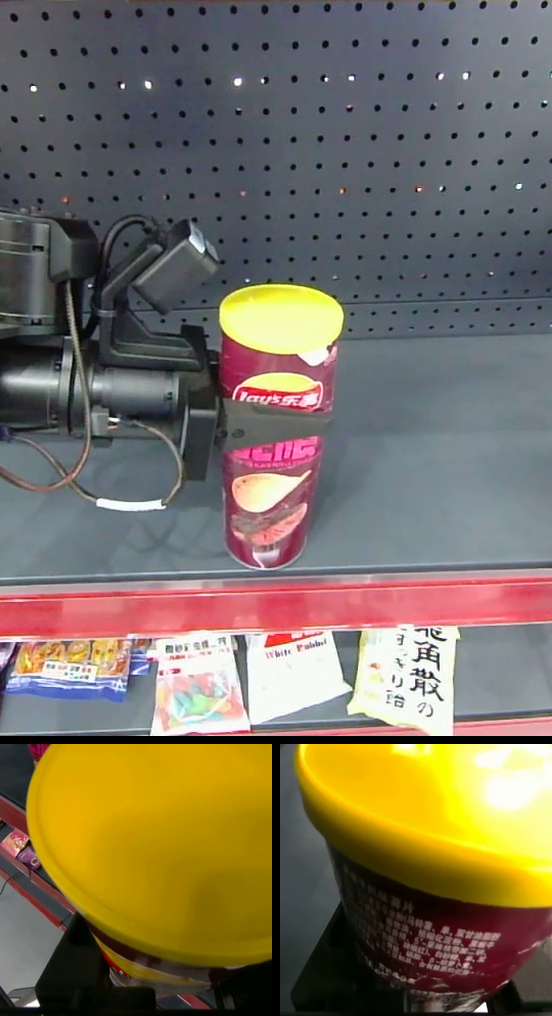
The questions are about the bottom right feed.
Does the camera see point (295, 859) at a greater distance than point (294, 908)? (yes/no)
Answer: Yes
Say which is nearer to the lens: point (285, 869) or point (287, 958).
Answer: point (287, 958)
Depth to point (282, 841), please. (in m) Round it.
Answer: 0.28
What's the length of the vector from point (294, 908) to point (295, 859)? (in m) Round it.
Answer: 0.06
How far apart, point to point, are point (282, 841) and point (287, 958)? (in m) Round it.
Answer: 0.14
